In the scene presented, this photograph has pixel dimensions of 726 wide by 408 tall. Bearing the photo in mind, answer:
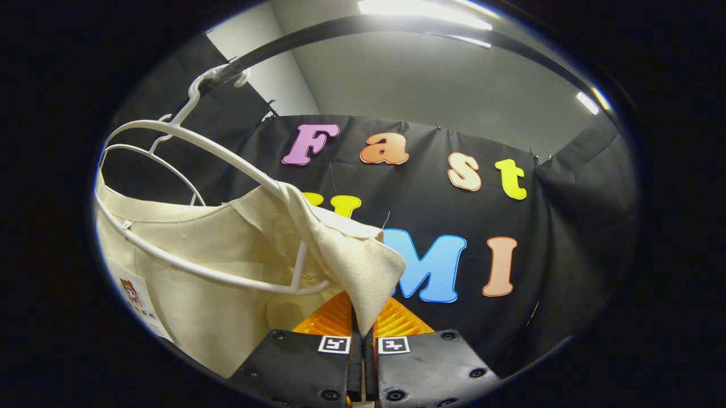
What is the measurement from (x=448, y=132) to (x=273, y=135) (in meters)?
1.077

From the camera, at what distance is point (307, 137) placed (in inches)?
36.27

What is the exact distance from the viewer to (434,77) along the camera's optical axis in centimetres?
135.6

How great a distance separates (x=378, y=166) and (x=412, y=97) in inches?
65.32

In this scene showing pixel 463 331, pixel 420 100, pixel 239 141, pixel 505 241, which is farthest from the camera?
pixel 420 100

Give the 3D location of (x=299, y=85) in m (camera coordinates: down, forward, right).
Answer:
(-1.778, 1.684, -0.828)

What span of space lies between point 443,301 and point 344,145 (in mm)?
945

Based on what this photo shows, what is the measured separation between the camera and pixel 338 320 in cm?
9.2

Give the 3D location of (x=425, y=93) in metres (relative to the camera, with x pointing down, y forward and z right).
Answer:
(-1.514, 1.608, 0.710)

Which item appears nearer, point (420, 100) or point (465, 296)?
point (465, 296)

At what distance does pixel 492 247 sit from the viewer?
2.065 feet

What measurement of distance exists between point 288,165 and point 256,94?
3.253 feet

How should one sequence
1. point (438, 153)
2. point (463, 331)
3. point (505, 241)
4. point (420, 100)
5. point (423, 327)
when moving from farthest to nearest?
1. point (420, 100)
2. point (438, 153)
3. point (505, 241)
4. point (463, 331)
5. point (423, 327)

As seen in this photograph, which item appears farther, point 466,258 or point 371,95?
point 371,95

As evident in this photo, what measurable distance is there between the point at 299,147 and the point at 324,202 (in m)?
0.411

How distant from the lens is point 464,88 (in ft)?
4.373

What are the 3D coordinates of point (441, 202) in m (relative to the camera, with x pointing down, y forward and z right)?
(-0.028, 0.728, 0.332)

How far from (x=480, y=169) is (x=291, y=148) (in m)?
1.032

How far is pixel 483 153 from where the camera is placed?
81.4cm

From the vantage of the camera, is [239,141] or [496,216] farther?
[239,141]

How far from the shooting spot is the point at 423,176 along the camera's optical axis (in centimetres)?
78.1

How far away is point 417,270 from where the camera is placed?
637 millimetres

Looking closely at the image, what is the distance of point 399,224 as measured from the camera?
712mm
